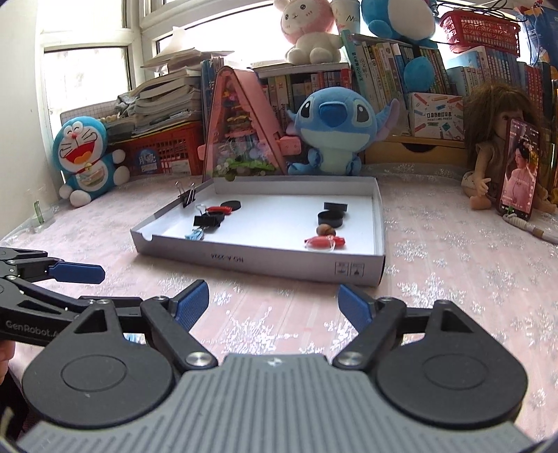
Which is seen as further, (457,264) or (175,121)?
(175,121)

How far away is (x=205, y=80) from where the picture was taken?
538mm

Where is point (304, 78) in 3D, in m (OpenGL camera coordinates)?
(0.065, 0.328, -0.528)

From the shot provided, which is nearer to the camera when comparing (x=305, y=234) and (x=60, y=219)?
(x=305, y=234)

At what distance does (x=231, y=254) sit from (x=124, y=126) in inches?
23.89

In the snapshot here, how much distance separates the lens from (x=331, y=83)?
19.96 inches

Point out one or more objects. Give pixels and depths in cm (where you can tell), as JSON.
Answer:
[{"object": "shallow white box lid", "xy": [264, 259], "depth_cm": 24.7}, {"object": "black binder clip", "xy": [208, 220], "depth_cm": 35.2}, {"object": "blue Stitch plush", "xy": [334, 128], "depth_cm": 40.6}, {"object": "phone", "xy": [516, 170]}, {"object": "Doraemon plush", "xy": [87, 157], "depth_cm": 55.4}, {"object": "brown bead", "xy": [326, 230], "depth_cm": 29.9}]

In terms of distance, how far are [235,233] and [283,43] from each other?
2.055 ft

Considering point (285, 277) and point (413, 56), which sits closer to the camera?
point (285, 277)

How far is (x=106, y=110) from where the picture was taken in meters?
0.669

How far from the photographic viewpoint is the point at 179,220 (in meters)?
0.390

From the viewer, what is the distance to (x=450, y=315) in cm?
7.3

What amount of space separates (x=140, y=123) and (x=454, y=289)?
0.754 m

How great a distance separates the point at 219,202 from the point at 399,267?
1.067ft

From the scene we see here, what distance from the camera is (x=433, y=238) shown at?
0.928 ft

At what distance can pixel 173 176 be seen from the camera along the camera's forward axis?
0.638 meters

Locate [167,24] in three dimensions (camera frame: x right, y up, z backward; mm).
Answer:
(-401, 724, -683)

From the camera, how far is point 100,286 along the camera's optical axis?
25.5 centimetres
